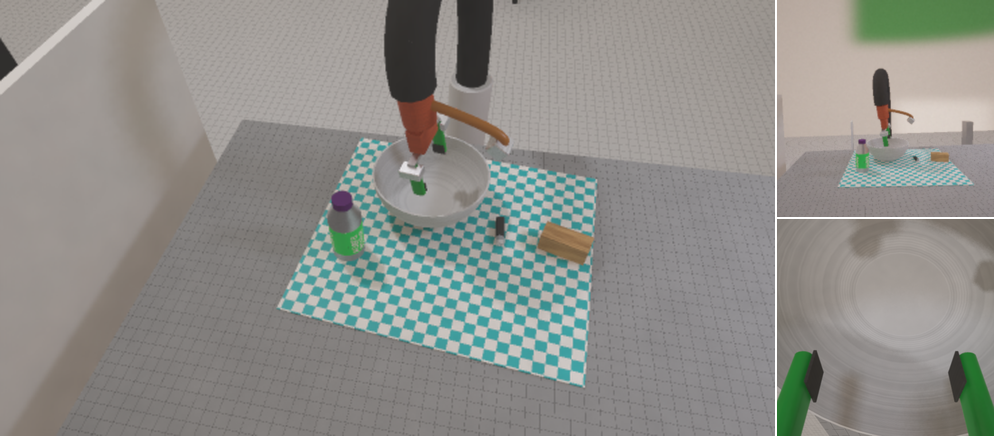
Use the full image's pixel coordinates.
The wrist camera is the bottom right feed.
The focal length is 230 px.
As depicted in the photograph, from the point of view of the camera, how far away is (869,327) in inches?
8.15

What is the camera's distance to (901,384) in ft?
0.692

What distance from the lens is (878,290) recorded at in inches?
7.23

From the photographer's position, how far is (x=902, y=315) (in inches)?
7.67

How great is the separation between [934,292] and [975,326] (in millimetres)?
43

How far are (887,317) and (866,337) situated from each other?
30 mm

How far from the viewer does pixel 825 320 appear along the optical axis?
0.636 feet

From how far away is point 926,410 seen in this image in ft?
0.639

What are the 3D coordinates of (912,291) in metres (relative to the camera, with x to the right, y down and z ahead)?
(0.021, -0.029, 0.179)

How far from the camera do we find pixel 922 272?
16.8 cm

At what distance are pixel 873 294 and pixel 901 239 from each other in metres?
0.051

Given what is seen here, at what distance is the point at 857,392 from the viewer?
206 mm

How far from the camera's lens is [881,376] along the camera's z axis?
213 mm

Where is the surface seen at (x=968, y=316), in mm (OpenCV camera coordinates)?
(66, -9, 178)

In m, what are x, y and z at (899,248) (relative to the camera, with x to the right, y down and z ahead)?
(0.010, -0.056, 0.160)
